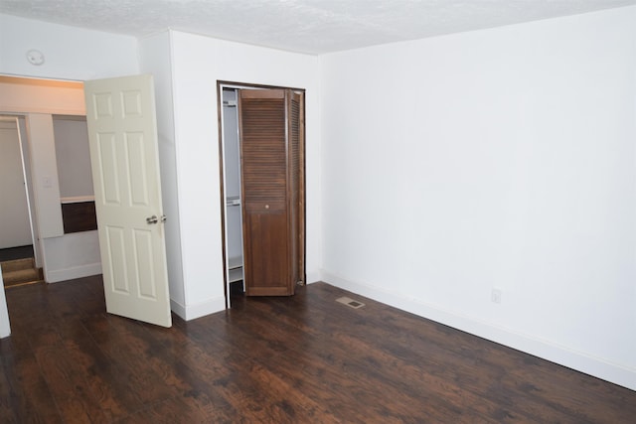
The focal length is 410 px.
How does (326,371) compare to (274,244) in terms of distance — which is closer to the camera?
(326,371)

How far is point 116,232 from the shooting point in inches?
140

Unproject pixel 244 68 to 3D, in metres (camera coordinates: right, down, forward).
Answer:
(-0.66, -1.31, 3.70)

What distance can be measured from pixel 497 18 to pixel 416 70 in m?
0.81

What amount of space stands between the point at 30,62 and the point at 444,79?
3.23m

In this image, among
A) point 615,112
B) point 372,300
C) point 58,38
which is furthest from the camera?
point 372,300

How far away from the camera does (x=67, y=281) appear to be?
470 centimetres

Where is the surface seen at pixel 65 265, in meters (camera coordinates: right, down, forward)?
(-2.96, 0.63, 4.76)

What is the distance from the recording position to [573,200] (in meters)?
2.68

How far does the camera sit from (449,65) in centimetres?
321

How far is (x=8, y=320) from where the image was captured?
329cm

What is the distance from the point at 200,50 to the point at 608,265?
134 inches

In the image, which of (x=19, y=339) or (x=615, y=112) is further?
(x=19, y=339)

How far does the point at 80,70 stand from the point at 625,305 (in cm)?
436

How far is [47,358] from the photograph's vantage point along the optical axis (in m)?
2.97

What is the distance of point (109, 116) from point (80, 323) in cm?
182

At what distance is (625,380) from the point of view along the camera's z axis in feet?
8.45

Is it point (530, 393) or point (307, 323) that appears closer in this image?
point (530, 393)

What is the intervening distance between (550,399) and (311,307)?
205 centimetres

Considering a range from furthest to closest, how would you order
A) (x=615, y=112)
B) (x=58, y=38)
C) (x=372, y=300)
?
(x=372, y=300), (x=58, y=38), (x=615, y=112)

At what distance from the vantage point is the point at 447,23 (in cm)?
286

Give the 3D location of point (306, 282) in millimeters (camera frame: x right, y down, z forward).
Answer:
(-127, 782, 4500)

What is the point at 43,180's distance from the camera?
449 centimetres
